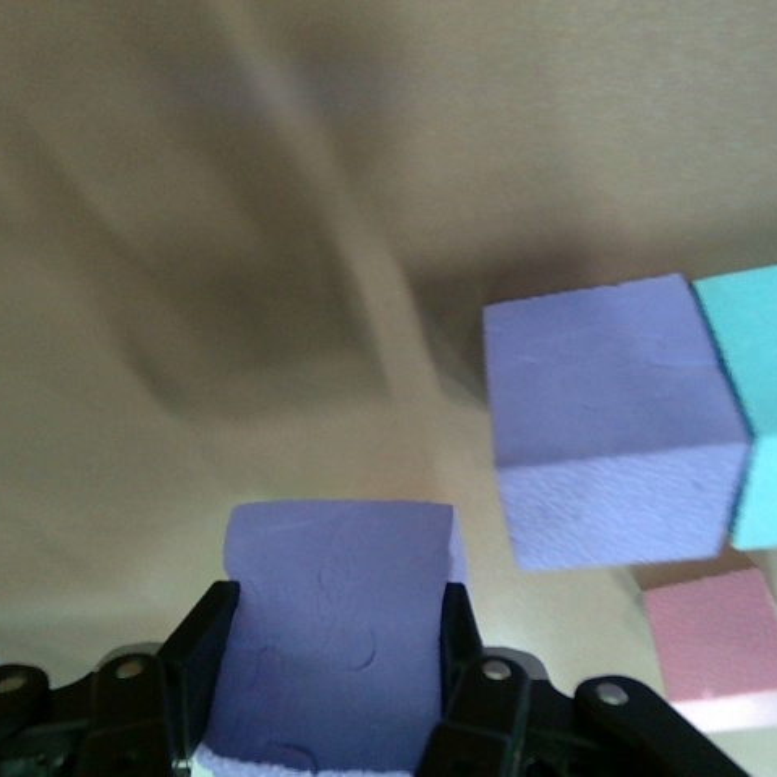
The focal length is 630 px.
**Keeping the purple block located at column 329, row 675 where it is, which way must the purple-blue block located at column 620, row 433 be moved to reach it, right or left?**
left

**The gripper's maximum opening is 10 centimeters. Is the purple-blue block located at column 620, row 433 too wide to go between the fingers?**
No

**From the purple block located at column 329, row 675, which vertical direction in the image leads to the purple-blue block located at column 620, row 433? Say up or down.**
up

